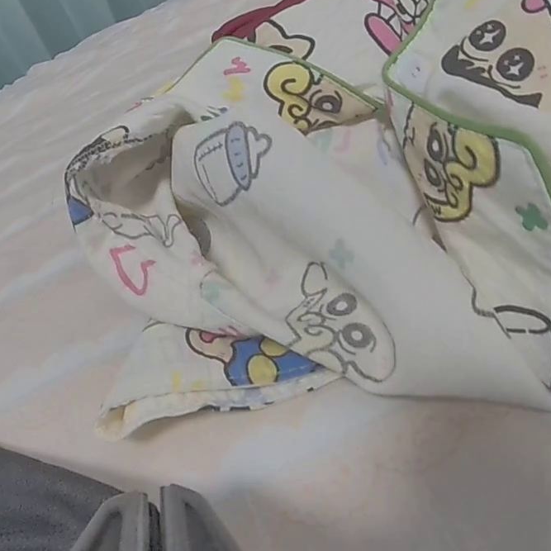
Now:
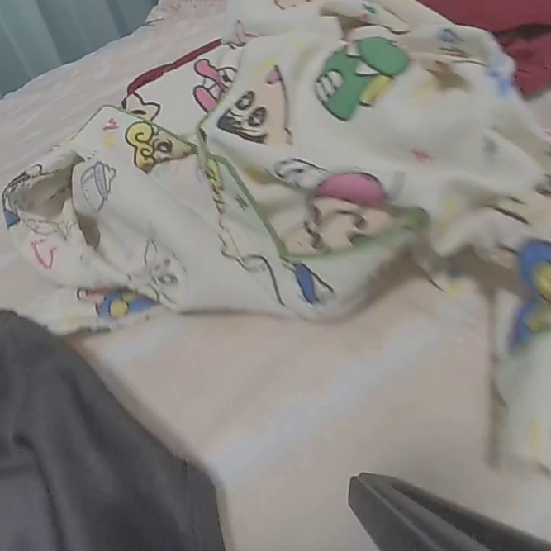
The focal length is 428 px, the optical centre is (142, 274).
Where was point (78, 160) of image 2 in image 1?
[184, 121]
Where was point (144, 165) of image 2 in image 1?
[299, 132]
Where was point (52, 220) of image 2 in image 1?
[141, 215]
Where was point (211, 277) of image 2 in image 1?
[443, 341]
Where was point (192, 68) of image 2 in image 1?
out of view
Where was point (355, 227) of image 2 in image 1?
out of view
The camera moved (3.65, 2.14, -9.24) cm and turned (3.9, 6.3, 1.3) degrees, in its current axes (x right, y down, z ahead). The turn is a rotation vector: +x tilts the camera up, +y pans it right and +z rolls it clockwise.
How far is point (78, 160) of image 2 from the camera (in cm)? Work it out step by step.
In image 1: (184, 121)
Lens distortion: small
Without the rotation = (184, 121) rotated by (-3.9, -6.3, -1.3) degrees = (133, 153)
Parallax in x = 133 - 78 = 55 px
Pixels from centre = 133 - 142 = -9 px
Depth = (focal length * move right - pixels from centre * move ahead) / parallax = (428 * 3.65 - (-9) * (-9.24)) / 55 = (1562.2 - 83.16) / 55 = 1479.04 / 55 = 26.9 cm
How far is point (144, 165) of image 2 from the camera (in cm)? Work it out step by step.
In image 1: (299, 132)
Lens distortion: too large to triangulate
Depth ≈ 25.0 cm
